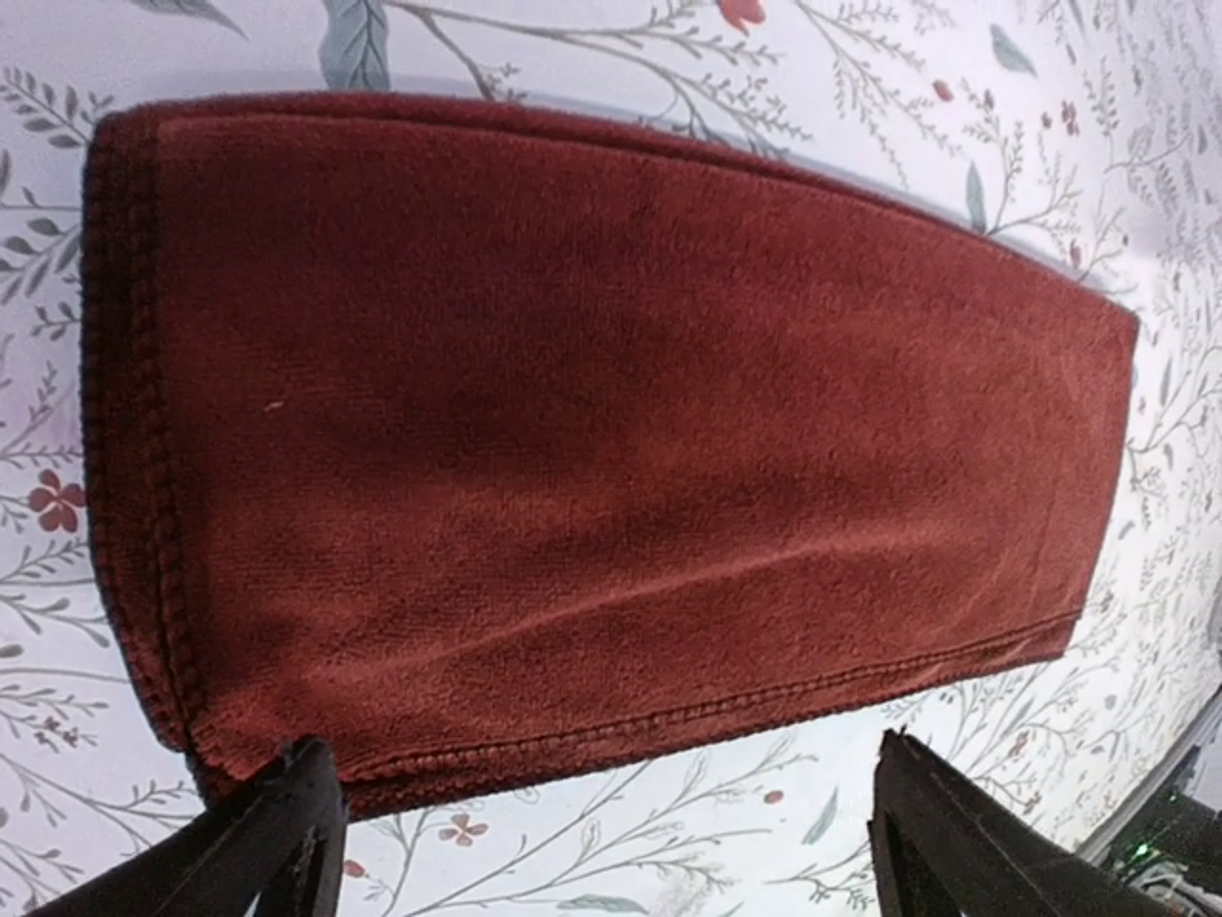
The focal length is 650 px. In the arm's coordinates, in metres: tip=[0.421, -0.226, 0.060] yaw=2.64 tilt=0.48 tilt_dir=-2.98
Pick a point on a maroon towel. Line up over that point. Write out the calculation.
Maroon towel: pixel (531, 444)
Where the gripper would land: (526, 655)
Offset right in the image ~ 0.003 m
Offset up in the image ~ 0.047 m
Image right, in the arm's axes = (cos(yaw), sin(yaw)) = (cos(2.64), sin(2.64)) = (-0.877, 0.481)
Image up, in the arm's axes = (-sin(yaw), cos(yaw)) = (-0.481, -0.877)
Move = offset right * image right + offset up * image up = 0.003 * (-0.877, 0.481) + 0.047 * (-0.481, -0.877) = (-0.025, -0.040) m
New position = tip + move = (0.421, -0.226) + (-0.025, -0.040) = (0.396, -0.266) m
Length of the move = sqrt((-0.025)**2 + (-0.040)**2) = 0.047 m
Lined up before the move (within 0.02 m)? 0.047 >= 0.02, so no
